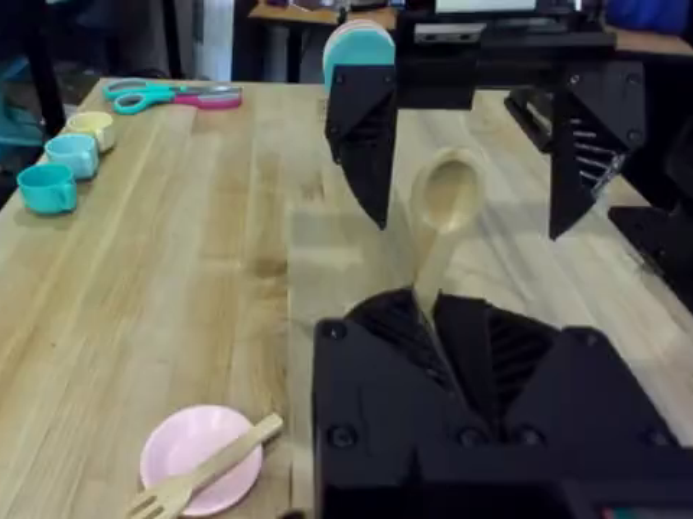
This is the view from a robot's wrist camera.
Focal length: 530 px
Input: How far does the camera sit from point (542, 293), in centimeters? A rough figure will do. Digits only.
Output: 52
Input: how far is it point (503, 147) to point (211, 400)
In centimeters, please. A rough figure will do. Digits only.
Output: 57
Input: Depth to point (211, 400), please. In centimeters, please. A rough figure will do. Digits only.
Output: 39
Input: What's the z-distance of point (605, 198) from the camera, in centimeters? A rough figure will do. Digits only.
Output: 68
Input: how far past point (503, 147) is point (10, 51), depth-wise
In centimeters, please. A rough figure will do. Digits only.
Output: 132
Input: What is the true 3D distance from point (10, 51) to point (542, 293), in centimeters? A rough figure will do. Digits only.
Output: 242
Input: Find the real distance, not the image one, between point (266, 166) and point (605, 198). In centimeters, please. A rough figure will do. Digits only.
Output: 43
